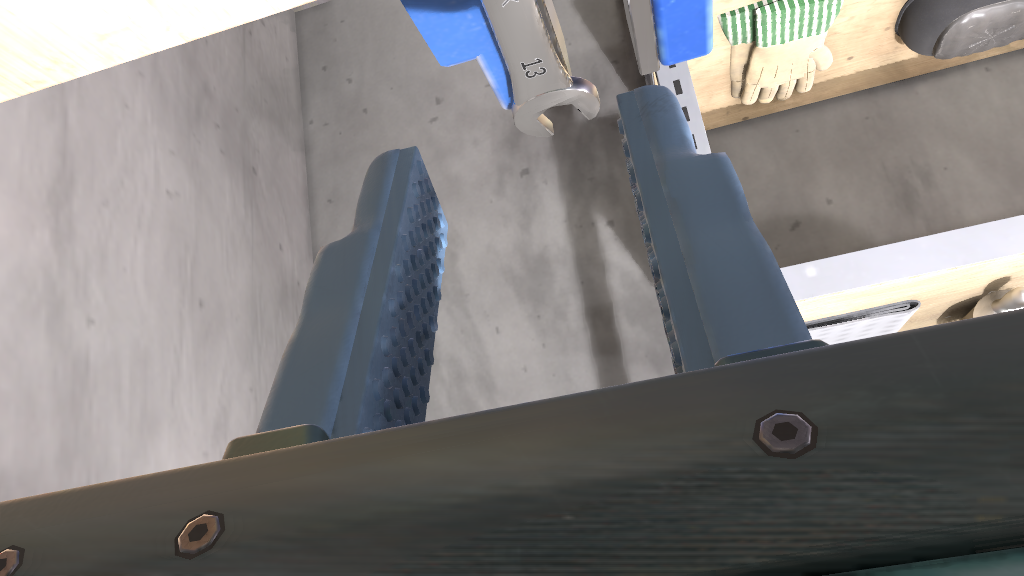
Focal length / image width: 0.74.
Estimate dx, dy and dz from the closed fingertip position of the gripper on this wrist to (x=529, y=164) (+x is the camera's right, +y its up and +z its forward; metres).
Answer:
(0.029, 0.201, 1.239)

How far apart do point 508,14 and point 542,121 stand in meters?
0.061

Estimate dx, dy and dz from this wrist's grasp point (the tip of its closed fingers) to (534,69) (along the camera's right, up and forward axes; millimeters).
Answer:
(4, 42, 81)

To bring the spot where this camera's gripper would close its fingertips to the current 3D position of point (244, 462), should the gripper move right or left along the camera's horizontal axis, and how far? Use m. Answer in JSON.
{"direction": "left", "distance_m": 0.029}

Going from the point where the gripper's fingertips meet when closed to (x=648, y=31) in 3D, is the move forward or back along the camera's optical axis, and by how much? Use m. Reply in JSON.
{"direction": "forward", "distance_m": 0.081}

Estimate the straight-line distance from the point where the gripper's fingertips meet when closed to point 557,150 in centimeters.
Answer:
125.6

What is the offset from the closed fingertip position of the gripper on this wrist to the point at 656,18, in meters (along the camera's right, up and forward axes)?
(0.040, 0.056, 0.077)

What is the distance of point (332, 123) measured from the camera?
152.8 cm

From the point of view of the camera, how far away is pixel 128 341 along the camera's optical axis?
91.4 cm

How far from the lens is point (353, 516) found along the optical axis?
0.064 m

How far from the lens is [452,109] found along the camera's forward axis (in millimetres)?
1465

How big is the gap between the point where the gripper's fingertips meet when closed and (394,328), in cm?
5.4

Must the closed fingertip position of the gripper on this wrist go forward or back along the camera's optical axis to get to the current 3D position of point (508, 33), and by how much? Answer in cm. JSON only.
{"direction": "forward", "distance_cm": 6.2}

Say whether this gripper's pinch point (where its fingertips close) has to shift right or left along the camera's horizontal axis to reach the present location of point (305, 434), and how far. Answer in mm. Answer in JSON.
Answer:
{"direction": "left", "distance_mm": 27}

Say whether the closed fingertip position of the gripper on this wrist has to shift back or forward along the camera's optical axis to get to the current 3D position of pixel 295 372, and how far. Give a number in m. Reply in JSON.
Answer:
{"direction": "back", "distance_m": 0.049}

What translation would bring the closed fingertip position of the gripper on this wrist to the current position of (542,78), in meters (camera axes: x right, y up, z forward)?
(0.007, 0.041, 0.086)

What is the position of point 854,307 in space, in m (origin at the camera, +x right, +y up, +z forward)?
(0.395, -0.023, 0.876)

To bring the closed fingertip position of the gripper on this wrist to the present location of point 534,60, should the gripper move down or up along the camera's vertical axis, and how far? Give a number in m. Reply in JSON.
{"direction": "up", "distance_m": 0.043}
